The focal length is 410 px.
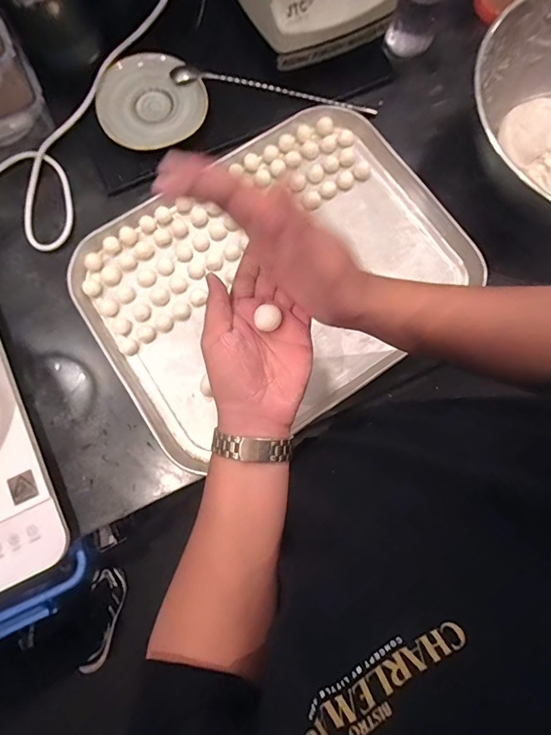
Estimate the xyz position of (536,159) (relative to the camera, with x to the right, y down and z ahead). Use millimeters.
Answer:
(341, -272, 533)

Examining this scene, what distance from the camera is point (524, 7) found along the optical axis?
1.649 ft

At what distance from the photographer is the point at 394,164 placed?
1.821ft

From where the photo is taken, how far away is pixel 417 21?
606 mm

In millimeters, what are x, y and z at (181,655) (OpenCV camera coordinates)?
(-68, 208, 294)

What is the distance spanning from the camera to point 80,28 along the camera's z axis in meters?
0.536

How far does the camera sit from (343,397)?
18.71 inches

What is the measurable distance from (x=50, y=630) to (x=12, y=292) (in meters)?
1.189

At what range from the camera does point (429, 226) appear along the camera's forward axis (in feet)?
1.781

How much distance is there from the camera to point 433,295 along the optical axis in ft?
1.054

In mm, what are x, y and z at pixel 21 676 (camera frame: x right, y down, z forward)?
(-733, 891, 1174)

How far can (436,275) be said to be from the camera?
1.731ft

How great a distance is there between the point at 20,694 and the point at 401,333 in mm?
1515

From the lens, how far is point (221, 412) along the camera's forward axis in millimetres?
327

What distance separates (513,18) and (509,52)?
3.6 cm

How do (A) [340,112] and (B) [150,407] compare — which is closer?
(B) [150,407]

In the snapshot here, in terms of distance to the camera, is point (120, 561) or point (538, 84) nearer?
point (538, 84)

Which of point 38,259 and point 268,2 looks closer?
point 268,2

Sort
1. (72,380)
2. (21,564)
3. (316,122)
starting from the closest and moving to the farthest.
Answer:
(21,564) → (72,380) → (316,122)

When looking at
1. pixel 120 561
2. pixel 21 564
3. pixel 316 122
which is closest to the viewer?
pixel 21 564

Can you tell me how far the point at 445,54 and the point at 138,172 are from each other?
0.499 meters

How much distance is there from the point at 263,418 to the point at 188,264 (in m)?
0.302

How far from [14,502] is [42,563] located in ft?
0.246
